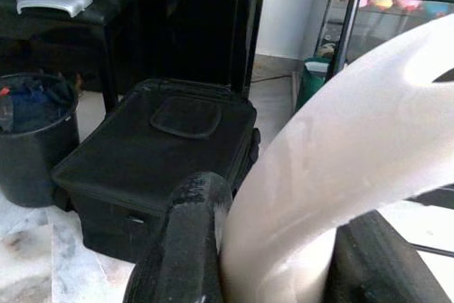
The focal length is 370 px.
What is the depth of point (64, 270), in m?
0.859
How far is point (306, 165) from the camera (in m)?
0.066
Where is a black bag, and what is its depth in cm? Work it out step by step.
Position in the image: (173, 129)
Opposite edges: (78, 213), (244, 98)
Span in the image = √((244 − 78)² + (213 − 98)²) = 202 px
Real span ≈ 52.5 cm
Depth = focal length × real span / span in the image = 370 × 52.5 / 202 = 96.2 cm
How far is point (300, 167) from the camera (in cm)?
6.6
